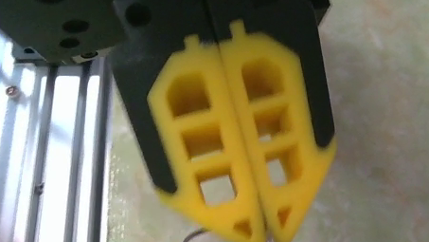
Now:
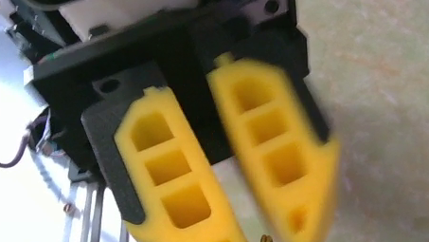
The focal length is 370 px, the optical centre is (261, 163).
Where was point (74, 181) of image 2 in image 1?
[19, 61]
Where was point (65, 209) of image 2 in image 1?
[8, 92]
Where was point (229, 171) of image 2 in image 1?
hidden
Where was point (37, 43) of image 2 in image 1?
out of view
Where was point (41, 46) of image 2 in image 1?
out of view
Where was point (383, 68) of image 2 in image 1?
[376, 4]
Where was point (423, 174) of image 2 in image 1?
[390, 126]
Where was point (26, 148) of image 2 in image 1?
out of view
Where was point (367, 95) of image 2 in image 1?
[355, 31]
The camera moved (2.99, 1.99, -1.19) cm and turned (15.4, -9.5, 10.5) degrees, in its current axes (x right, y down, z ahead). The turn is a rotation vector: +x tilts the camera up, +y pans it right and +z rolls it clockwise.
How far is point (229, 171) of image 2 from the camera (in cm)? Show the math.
Match in image 1: hidden, so can't triangulate
Depth ≈ 37.9 cm
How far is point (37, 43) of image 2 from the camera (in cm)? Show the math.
Match in image 1: out of view, so can't triangulate
Depth ≈ 31.8 cm
